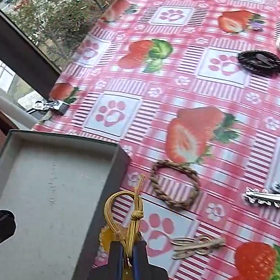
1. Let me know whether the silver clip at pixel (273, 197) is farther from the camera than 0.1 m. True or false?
True.
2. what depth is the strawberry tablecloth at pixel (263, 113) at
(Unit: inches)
Approximately 10 in.
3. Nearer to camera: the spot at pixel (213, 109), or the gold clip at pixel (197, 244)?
Should be the gold clip at pixel (197, 244).
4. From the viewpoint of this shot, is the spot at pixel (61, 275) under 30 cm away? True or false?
True.
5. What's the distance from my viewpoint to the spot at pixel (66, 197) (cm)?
Roughly 28 cm.
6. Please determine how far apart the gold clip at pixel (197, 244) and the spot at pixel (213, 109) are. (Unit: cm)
~16 cm
